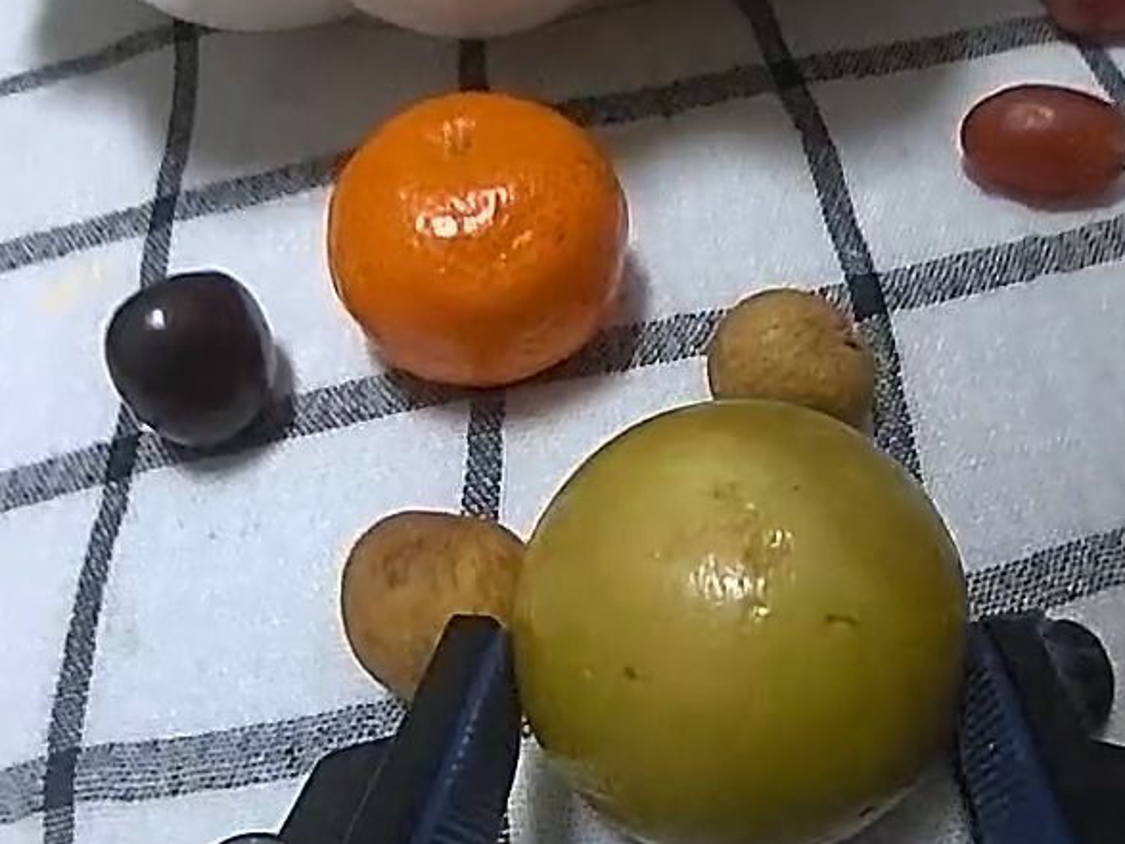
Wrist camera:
Q: Which direction would be a mistaken instruction for sliding from the yellow-green round fruit seen at (734,630) over to the orange seen at (480,213) in this image, left or right?
A) left B) right
A: B) right
Q: Poking the yellow-green round fruit seen at (734,630) so it moves away from the image's vertical centre line: left or right side?
A) left B) right
A: A) left
Q: If a printer prints this photo starting from its bottom edge, which of the yellow-green round fruit seen at (734,630) or the orange seen at (480,213) gets printed first?
A) the orange B) the yellow-green round fruit
A: B) the yellow-green round fruit
Q: Suppose you list the objects from nearest to farthest relative to the camera. Is the orange seen at (480,213) listed earlier than the yellow-green round fruit seen at (734,630)?
A) no B) yes
A: A) no
